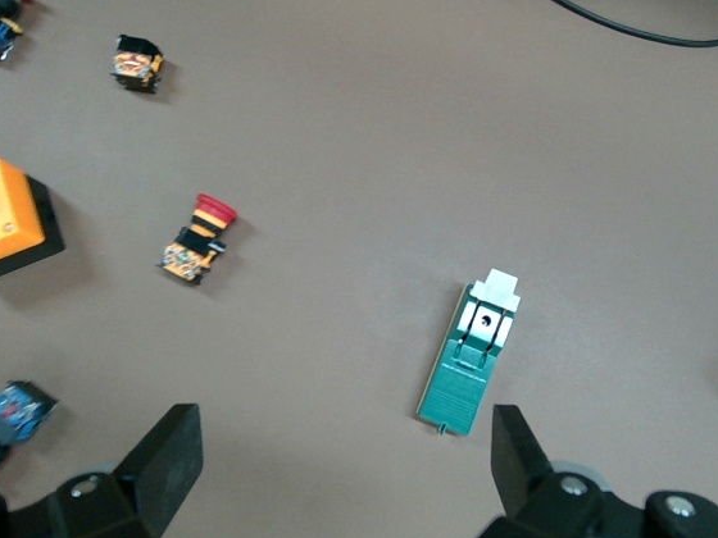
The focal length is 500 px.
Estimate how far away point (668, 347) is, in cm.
44.5
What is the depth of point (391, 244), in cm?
46.1
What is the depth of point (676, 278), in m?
0.460
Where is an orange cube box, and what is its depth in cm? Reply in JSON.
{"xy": [18, 233], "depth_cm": 39.4}
